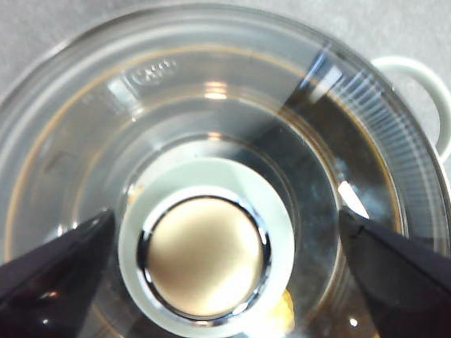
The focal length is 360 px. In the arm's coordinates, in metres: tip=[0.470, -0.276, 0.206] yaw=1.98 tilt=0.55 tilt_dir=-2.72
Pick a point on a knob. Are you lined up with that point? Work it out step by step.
Knob: at (203, 254)
Where the gripper would land: (227, 220)
Gap right in the image ≈ -0.008 m
Gap up in the image ≈ -0.012 m
Image right, in the arm's axes = (cos(yaw), sin(yaw)) = (cos(1.98), sin(1.98)) = (-0.398, 0.917)
Image up, in the arm's axes = (-sin(yaw), cos(yaw)) = (-0.917, -0.398)
Move = gap right · image right + gap up · image up = -0.008 · (-0.398, 0.917) + (-0.012) · (-0.917, -0.398) = (0.014, -0.003) m
New position = tip + move = (0.470, -0.276) + (0.014, -0.003) = (0.484, -0.279) m
Distance to move = √(0.014² + (-0.003)²) = 0.014 m
Lined up (within 0.02 m)? 0.014 < 0.02, so yes
